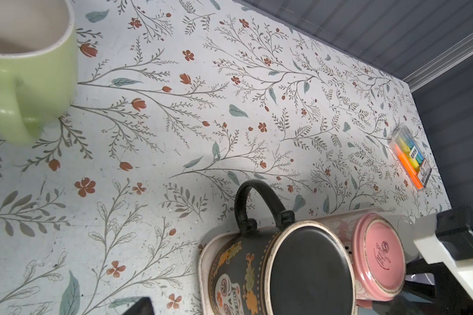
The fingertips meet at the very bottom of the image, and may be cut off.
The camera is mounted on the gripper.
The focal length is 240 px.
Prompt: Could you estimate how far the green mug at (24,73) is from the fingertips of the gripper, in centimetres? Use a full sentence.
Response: The distance from the fingertips to the green mug at (24,73) is 20.6 centimetres.

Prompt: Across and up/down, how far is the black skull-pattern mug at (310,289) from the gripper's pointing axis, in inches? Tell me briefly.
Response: You'd move 1.3 inches right and 3.1 inches down.

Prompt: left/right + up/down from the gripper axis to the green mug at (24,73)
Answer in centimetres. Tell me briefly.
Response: Move the gripper 16.0 centimetres left and 7.4 centimetres up.

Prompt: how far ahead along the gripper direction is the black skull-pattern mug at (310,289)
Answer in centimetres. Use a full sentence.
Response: To be level with the black skull-pattern mug at (310,289), the gripper must still advance 7.4 centimetres.

